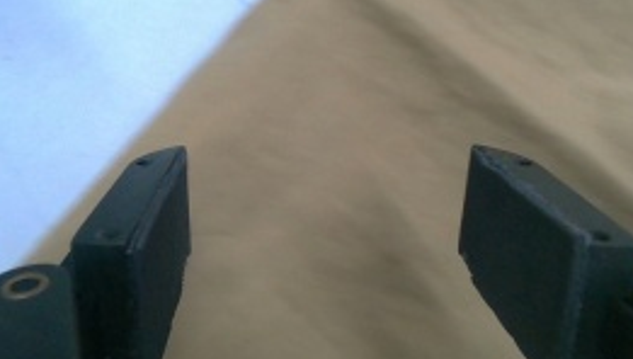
> Point to the tan fabric, then give the depth in centimeters.
(442, 57), 16.0 cm
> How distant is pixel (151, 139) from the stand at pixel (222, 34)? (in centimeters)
This image doesn't seem to have a stand in it.
